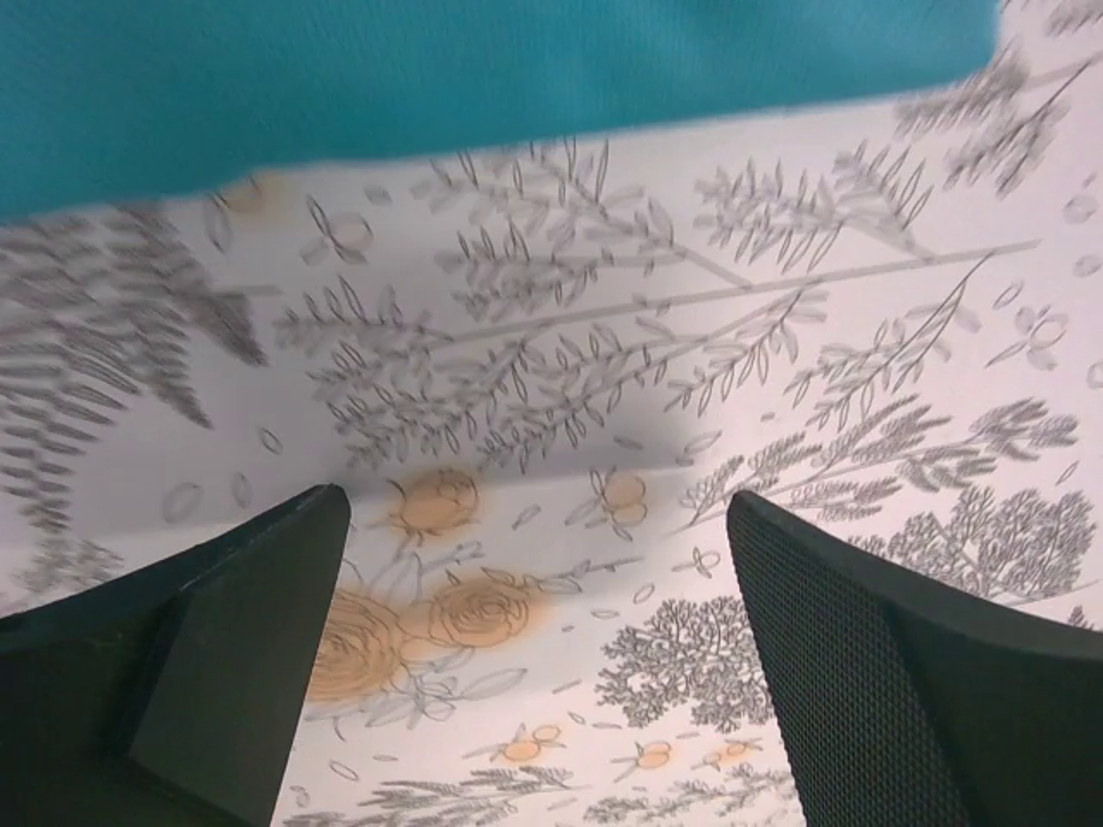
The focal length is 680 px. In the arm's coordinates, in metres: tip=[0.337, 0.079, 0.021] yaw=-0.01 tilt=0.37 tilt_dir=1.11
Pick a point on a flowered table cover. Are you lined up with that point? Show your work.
Flowered table cover: pixel (542, 348)
Where the gripper would land: (525, 477)
Error right in the image ≈ 0.004 m
Error up in the image ≈ 0.033 m
Image right, in the arm's axes = (cos(yaw), sin(yaw)) = (cos(-0.01), sin(-0.01)) = (1.000, -0.010)
Image up, in the arm's axes = (-sin(yaw), cos(yaw)) = (0.010, 1.000)
Move = error right × image right + error up × image up = 0.004 × (1.000, -0.010) + 0.033 × (0.010, 1.000) = (0.004, 0.033) m
New position = tip + move = (0.337, 0.079) + (0.004, 0.033) = (0.341, 0.112) m
Length of the move = √(0.004² + 0.033²) = 0.033 m
Lined up (within 0.02 m)? 0.033 ≥ 0.02, so no
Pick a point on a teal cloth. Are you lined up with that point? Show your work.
Teal cloth: pixel (135, 99)
Where the gripper would land: (525, 477)
Error right in the image ≈ -0.062 m
Error up in the image ≈ 0.081 m
Image right, in the arm's axes = (cos(yaw), sin(yaw)) = (cos(-0.01), sin(-0.01)) = (1.000, -0.010)
Image up, in the arm's axes = (-sin(yaw), cos(yaw)) = (0.010, 1.000)
Move = error right × image right + error up × image up = -0.062 × (1.000, -0.010) + 0.081 × (0.010, 1.000) = (-0.061, 0.082) m
New position = tip + move = (0.337, 0.079) + (-0.061, 0.082) = (0.276, 0.161) m
Length of the move = √((-0.061)² + 0.082²) = 0.102 m
Lined up (within 0.02 m)? 0.102 ≥ 0.02, so no
